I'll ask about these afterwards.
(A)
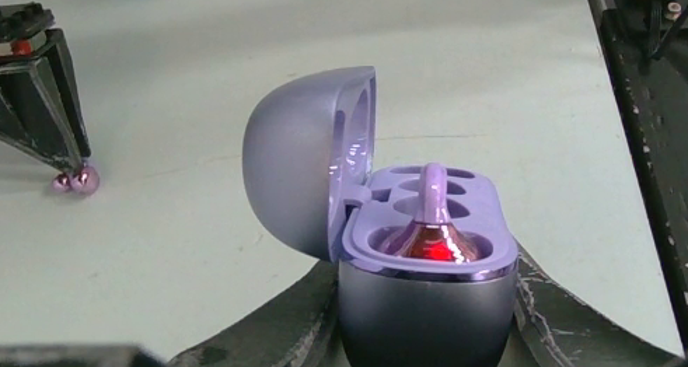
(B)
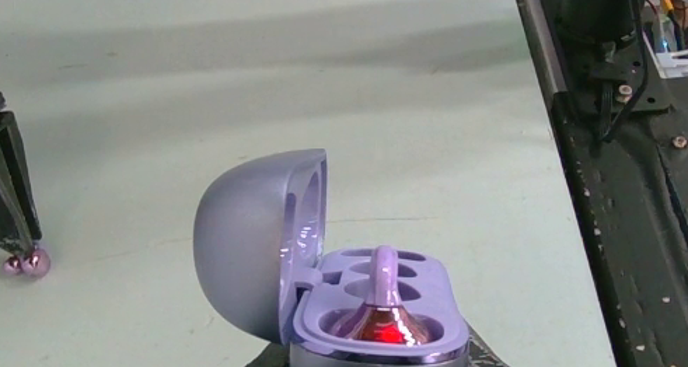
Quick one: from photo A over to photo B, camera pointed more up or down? up
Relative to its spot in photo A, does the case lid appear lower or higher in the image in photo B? lower
